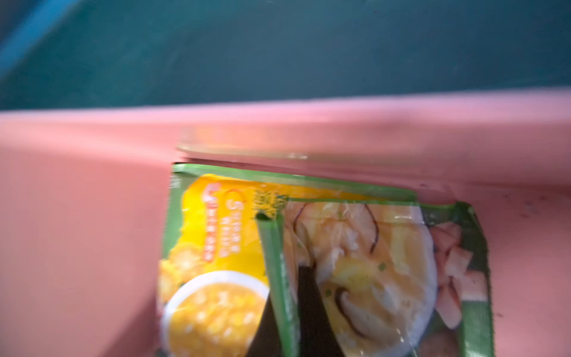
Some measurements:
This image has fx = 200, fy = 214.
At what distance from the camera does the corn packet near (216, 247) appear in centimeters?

10.0 cm

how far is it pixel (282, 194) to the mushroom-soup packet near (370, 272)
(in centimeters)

4.9 cm

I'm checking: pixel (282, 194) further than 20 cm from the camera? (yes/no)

no

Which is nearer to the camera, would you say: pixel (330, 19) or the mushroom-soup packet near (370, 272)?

the mushroom-soup packet near (370, 272)

